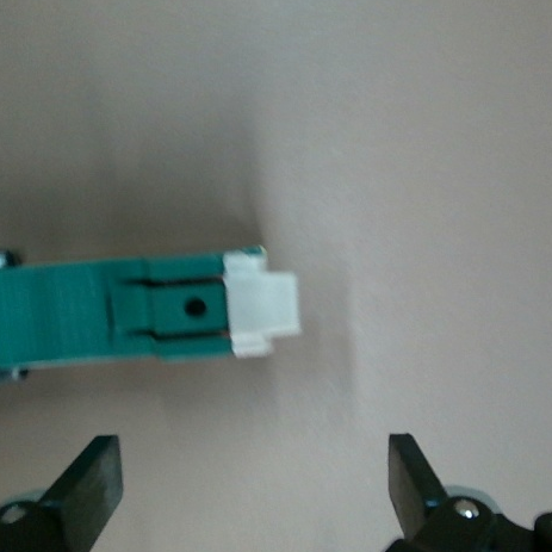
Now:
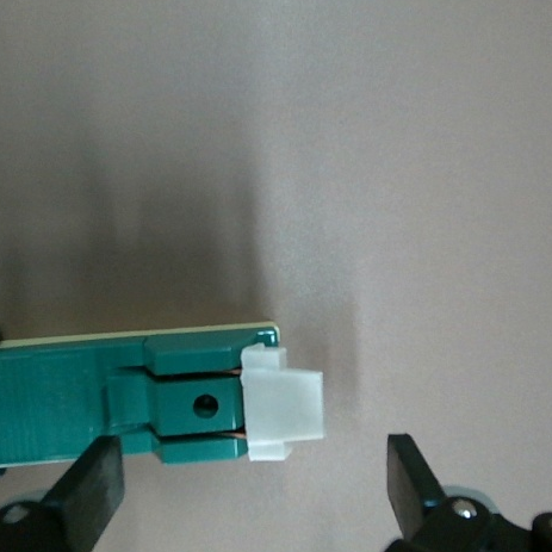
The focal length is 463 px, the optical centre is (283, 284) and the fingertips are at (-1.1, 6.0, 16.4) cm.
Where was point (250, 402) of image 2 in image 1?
[233, 301]
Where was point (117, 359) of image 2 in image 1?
[119, 272]
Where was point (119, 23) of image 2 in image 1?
out of view
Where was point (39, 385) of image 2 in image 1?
[53, 296]
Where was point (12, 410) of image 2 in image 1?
[31, 317]
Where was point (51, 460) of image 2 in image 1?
[66, 360]
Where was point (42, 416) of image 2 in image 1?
[56, 323]
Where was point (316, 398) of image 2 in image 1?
[291, 296]
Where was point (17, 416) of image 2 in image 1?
[35, 322]
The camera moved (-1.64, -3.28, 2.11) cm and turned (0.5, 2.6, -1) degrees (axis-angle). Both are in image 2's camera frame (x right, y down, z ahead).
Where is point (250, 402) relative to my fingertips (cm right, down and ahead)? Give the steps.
Same point in image 1: (233, 301)
Lens distortion: small
With the camera's turn undone = (233, 301) rotated by (-0.5, -2.6, 1) degrees = (211, 304)
Disparity in y = 304 - 402 = -98 px
Pixels from centre = 304 - 284 = 20 px
Depth = (focal length * move down - pixels from centre * move ahead) / disparity = (463 * (-3.28) - 20 * 2.11) / (-98) = (-1518.64 - 42.2) / (-98) = -1560.84 / (-98) = 15.9 cm
Right of the camera = (x - centre x) * depth / focal length = (250 - 283) * 15.9 / 463 = -1.1 cm
Down from the camera = (y - centre y) * depth / focal length = (402 - 284) * 15.9 / 463 = 4.1 cm
From the fingertips = (right, down, depth) - fingertips = (-1.1, 4.1, 15.9) - (-1.1, 6.0, 16.4) = (0.0, -1.9, -0.5) cm
Between the fingers? no
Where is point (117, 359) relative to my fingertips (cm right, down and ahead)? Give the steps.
Same point in image 1: (119, 272)
Lens distortion: small
With the camera's turn undone = (119, 272) rotated by (-0.5, -2.6, 1) degrees = (95, 273)
Disparity in y = 273 - 359 = -86 px
Pixels from centre = 273 - 284 = -11 px
Depth = (focal length * move down - pixels from centre * move ahead) / disparity = (463 * (-3.28) - (-11) * 2.11) / (-86) = (-1518.64 - (-23.21)) / (-86) = -1495.43 / (-86) = 17.4 cm
Right of the camera = (x - centre x) * depth / focal length = (117 - 283) * 17.4 / 463 = -6.2 cm
Down from the camera = (y - centre y) * depth / focal length = (359 - 284) * 17.4 / 463 = 2.8 cm
From the fingertips = (right, down, depth) - fingertips = (-6.2, 2.8, 17.4) - (-1.1, 6.0, 16.4) = (-5.1, -3.2, 1.0) cm
Between the fingers? no
